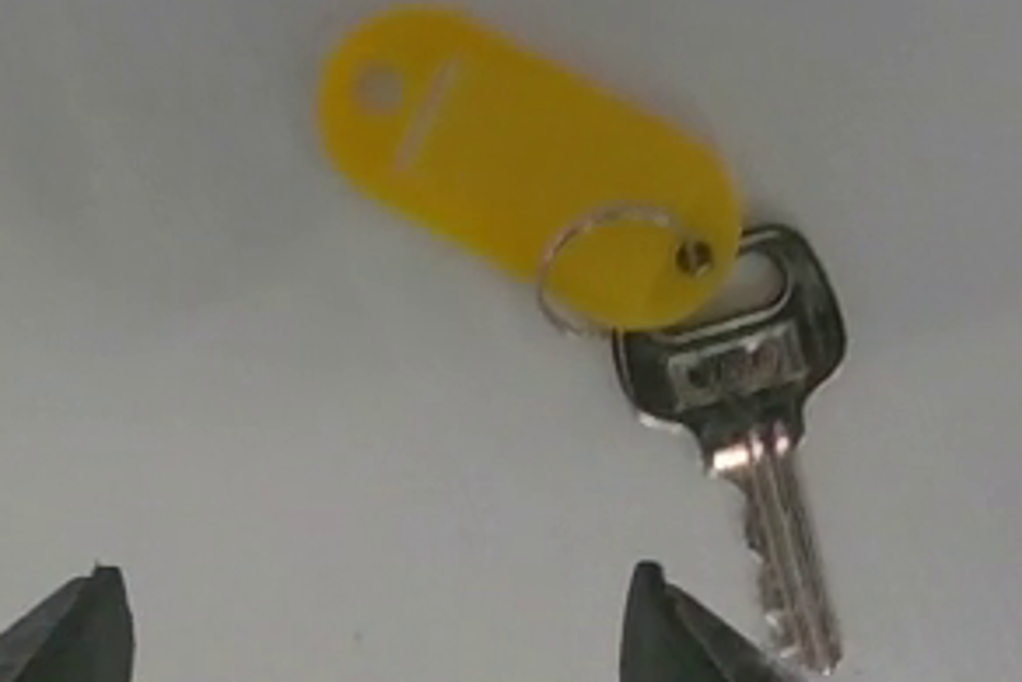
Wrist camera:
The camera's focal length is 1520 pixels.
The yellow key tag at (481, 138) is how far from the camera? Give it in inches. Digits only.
6.6

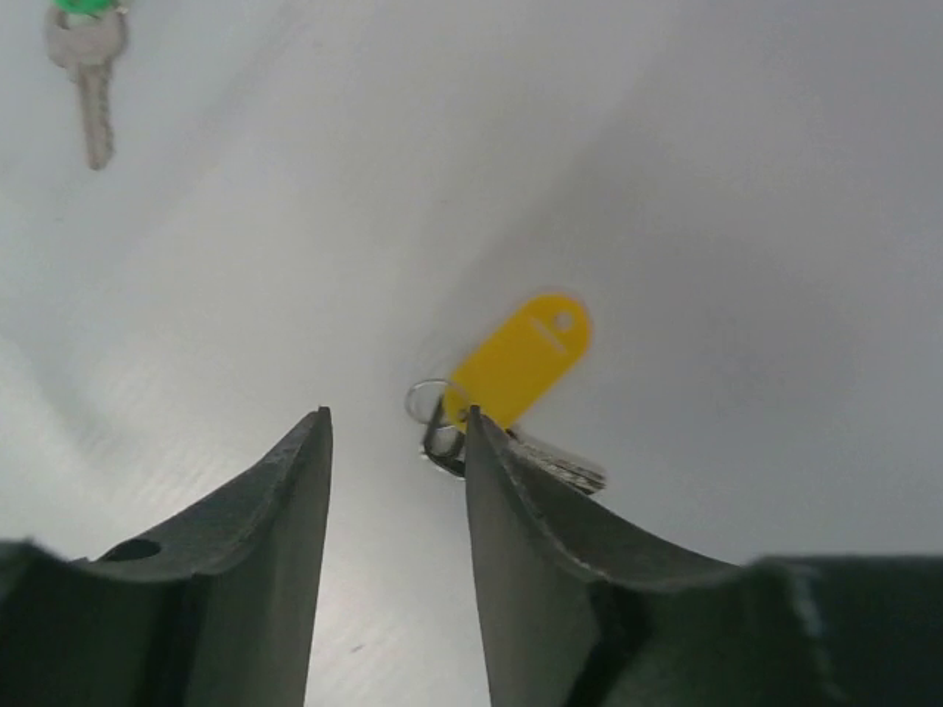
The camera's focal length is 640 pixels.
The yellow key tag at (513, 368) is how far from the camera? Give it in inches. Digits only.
7.3

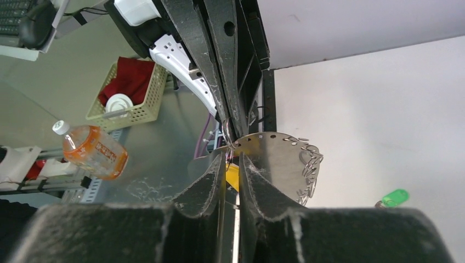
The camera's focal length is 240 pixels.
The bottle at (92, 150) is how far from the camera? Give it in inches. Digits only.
22.4

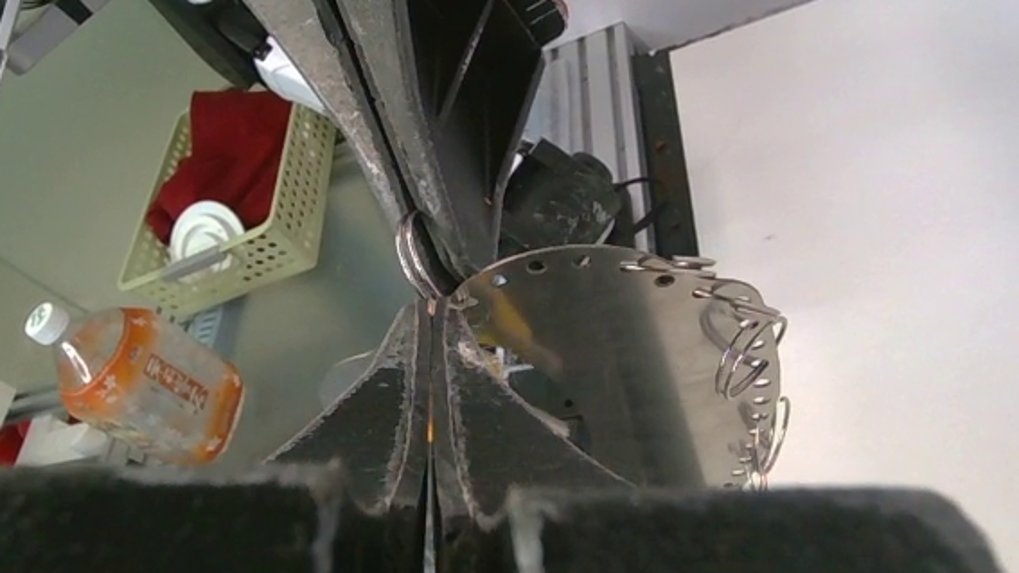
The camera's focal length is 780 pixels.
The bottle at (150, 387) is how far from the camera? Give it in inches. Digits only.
25.1

